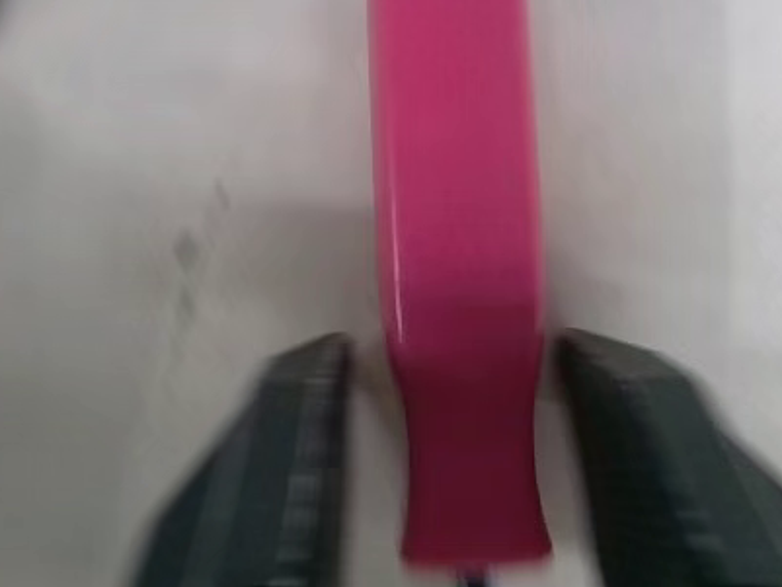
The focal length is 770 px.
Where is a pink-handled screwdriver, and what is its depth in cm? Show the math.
Position in the image: (459, 195)
Endpoints: (384, 328), (540, 319)
Apparent size = √((540 − 384)² + (328 − 319)²) = 156 px
Actual size ≈ 1.9 cm
Distance = focal length × actual size / apparent size = 770 × 1.9 / 156 = 9.4 cm
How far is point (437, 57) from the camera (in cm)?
9.8
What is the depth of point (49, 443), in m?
0.10
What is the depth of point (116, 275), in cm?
10.6
